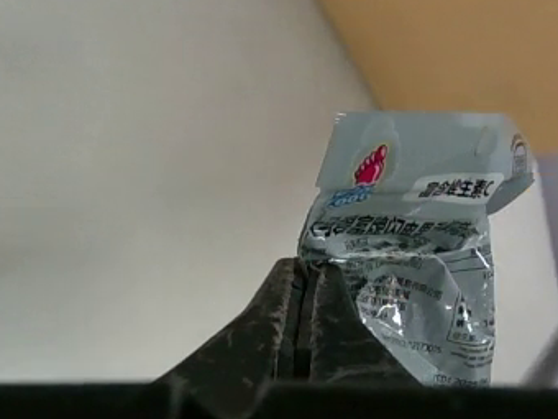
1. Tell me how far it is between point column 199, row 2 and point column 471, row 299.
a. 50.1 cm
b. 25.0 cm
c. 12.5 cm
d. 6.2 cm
b
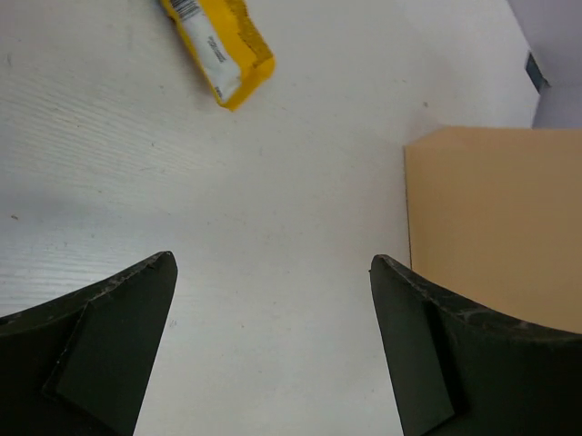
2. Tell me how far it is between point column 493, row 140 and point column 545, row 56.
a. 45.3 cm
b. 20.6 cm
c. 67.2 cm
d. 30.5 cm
a
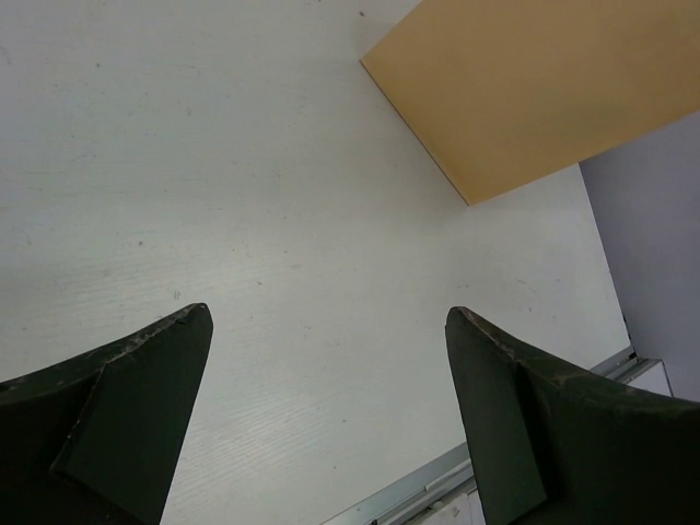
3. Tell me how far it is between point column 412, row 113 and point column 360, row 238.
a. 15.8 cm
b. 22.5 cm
a
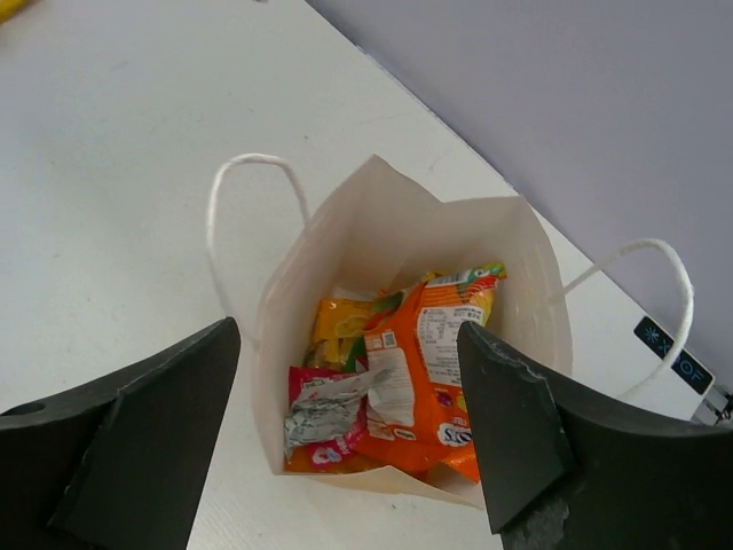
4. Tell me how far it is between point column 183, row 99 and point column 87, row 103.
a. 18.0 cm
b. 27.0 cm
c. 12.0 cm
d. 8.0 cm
c
